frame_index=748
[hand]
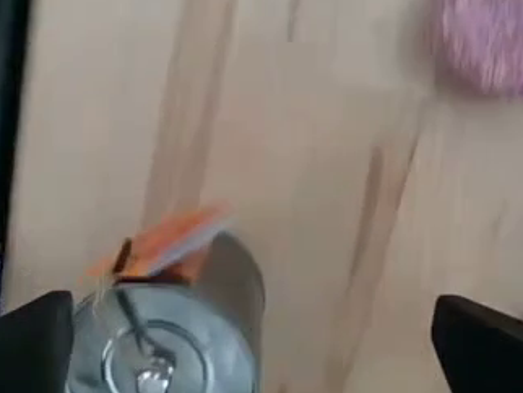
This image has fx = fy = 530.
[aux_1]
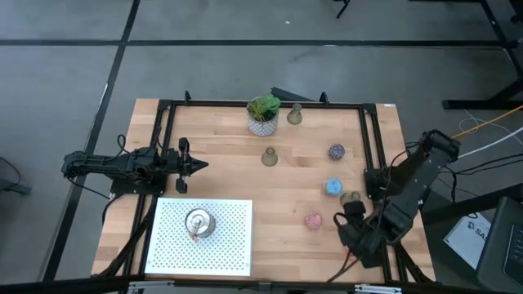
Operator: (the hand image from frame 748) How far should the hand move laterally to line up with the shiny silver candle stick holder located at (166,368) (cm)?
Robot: 2.5 to the left
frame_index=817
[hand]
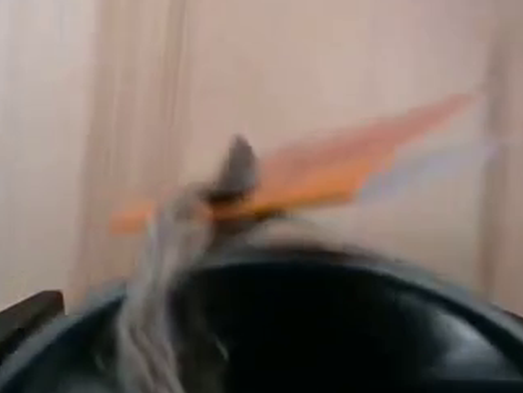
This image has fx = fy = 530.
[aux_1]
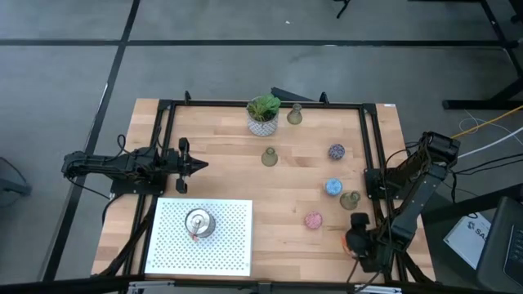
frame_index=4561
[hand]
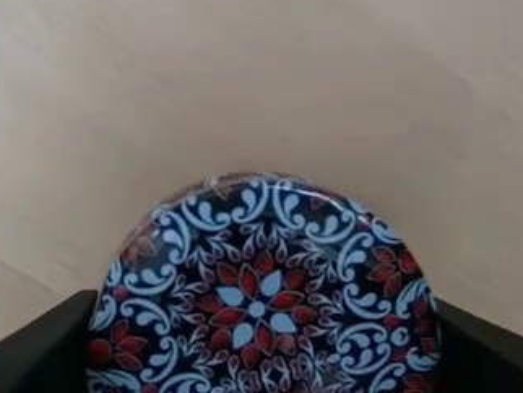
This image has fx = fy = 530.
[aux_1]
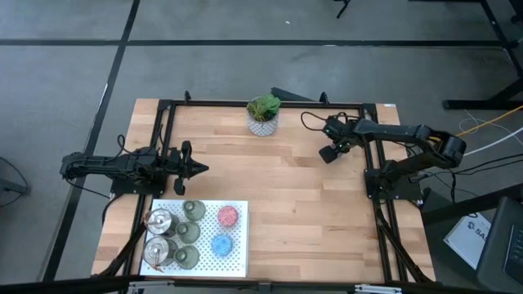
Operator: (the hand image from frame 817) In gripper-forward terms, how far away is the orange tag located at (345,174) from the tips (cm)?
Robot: 3.5
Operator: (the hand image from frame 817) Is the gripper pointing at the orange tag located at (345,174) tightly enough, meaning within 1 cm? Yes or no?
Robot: no
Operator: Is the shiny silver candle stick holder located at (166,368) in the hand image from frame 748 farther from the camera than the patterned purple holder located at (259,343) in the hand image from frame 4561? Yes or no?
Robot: yes
